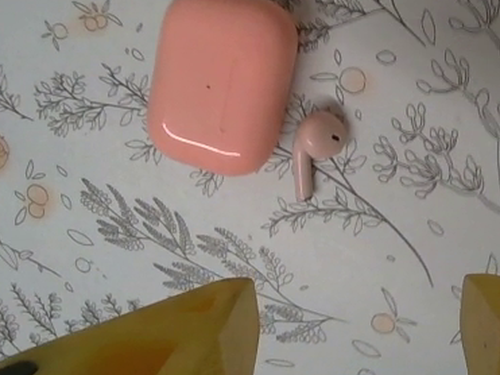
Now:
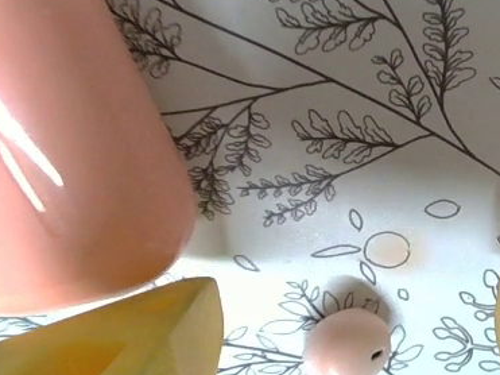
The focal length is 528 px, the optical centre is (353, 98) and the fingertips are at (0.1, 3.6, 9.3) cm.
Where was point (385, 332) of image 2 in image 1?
[344, 135]
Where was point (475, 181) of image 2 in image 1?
[405, 42]
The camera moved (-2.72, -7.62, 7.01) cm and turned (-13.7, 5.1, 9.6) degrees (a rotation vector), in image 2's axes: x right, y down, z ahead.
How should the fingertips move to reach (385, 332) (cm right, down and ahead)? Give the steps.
In image 1: (344, 135)
Lens distortion: small
Without the rotation = (344, 135) rotated by (13.7, -5.1, -9.6) degrees = (292, 13)
Disparity in y = 13 - 332 = -319 px
Pixels from centre = 13 - 98 = -85 px
Depth = (focal length · move down - pixels from centre · move ahead) / disparity = (528 · (-7.62) - (-85) · 7.01) / (-319) = (-4023.36 - (-595.85)) / (-319) = -3427.51 / (-319) = 10.7 cm
Right of the camera = (x - centre x) · depth / focal length = (385 - 353) · 10.7 / 528 = 0.6 cm
Down from the camera = (y - centre y) · depth / focal length = (332 - 98) · 10.7 / 528 = 4.7 cm
Offset = (right, down, depth) - fingertips = (0.6, 4.7, 10.7) - (0.1, 3.6, 9.3) = (0.5, 1.1, 1.4) cm
Between the fingers? maybe
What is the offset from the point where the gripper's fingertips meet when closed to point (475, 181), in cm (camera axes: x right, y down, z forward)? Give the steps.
In image 1: (405, 42)
Lens distortion: small
Without the rotation = (405, 42) rotated by (13.7, -5.1, -9.6) degrees = (338, -95)
Disparity in y = -95 - 181 = -276 px
Pixels from centre = -95 - 98 = -193 px
Depth = (focal length · move down - pixels from centre · move ahead) / disparity = (528 · (-7.62) - (-193) · 7.01) / (-276) = (-4023.36 - (-1352.93)) / (-276) = -2670.43 / (-276) = 9.7 cm
Right of the camera = (x - centre x) · depth / focal length = (475 - 353) · 9.7 / 528 = 2.2 cm
Down from the camera = (y - centre y) · depth / focal length = (181 - 98) · 9.7 / 528 = 1.5 cm
Offset = (right, down, depth) - fingertips = (2.2, 1.5, 9.7) - (0.1, 3.6, 9.3) = (2.1, -2.1, 0.4) cm
Between the fingers? maybe
